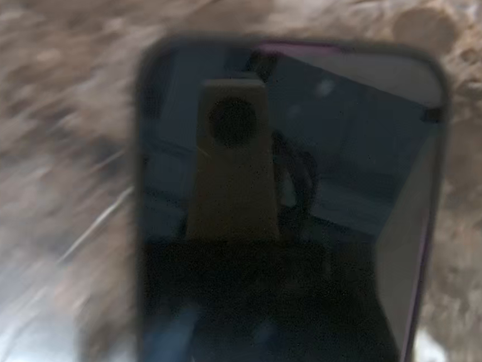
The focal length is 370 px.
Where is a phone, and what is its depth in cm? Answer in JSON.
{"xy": [290, 136], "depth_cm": 8.7}
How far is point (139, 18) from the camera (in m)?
0.087
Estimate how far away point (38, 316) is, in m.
0.104
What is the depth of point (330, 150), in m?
0.087
